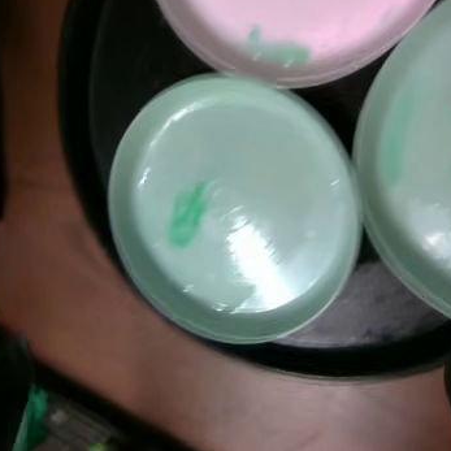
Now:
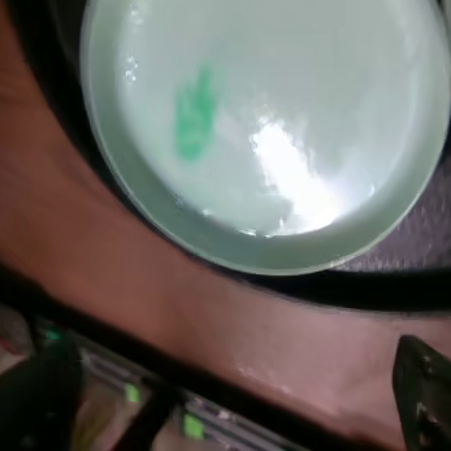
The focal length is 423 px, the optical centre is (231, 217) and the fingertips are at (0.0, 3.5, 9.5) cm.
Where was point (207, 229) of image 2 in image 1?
[186, 302]
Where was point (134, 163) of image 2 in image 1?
[137, 245]
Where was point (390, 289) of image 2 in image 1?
[323, 360]
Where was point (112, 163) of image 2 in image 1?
[120, 242]
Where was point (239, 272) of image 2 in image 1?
[207, 339]
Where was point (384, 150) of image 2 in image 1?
[318, 255]
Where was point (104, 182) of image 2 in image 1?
[109, 257]
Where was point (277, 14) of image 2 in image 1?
[253, 158]
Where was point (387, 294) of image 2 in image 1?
[322, 363]
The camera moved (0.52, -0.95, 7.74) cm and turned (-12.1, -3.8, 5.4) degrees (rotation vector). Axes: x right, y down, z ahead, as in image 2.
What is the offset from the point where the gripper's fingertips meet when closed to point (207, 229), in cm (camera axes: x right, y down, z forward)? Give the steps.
In image 1: (186, 302)
Lens distortion: small
With the camera's turn undone = (186, 302) rotated by (12.1, 3.8, -5.4) degrees = (219, 214)
Disparity in y = 214 - 229 = -15 px
Pixels from centre = 214 - 217 = -3 px
Depth = (focal length · move down - pixels from centre · move ahead) / disparity = (423 · (-0.95) - (-3) · 7.74) / (-15) = (-401.85 - (-23.22)) / (-15) = -378.63 / (-15) = 25.2 cm
Right of the camera = (x - centre x) · depth / focal length = (207 - 231) · 25.2 / 423 = -1.4 cm
Down from the camera = (y - centre y) · depth / focal length = (229 - 217) · 25.2 / 423 = 0.7 cm
From the fingertips = (right, down, depth) - fingertips = (-1.4, 0.7, 25.2) - (0.0, 3.5, 9.5) = (-1.4, -2.8, 15.7) cm
Between the fingers? no
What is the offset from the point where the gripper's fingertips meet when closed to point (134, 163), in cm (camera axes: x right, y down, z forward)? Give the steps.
In image 1: (137, 245)
Lens distortion: small
With the camera's turn undone = (137, 245) rotated by (12.1, 3.8, -5.4) degrees = (164, 163)
Disparity in x = 164 - 134 = 30 px
Pixels from centre = 164 - 231 = -67 px
Depth = (focal length · move right - pixels from centre · move ahead) / disparity = (423 · 0.52 - (-67) · 7.74) / 30 = (219.96 - (-518.58)) / 30 = 738.54 / 30 = 24.6 cm
Right of the camera = (x - centre x) · depth / focal length = (134 - 231) · 24.6 / 423 = -5.6 cm
Down from the camera = (y - centre y) · depth / focal length = (163 - 217) · 24.6 / 423 = -3.1 cm
From the fingertips = (right, down, depth) - fingertips = (-5.6, -3.1, 24.6) - (0.0, 3.5, 9.5) = (-5.6, -6.6, 15.1) cm
Between the fingers? no
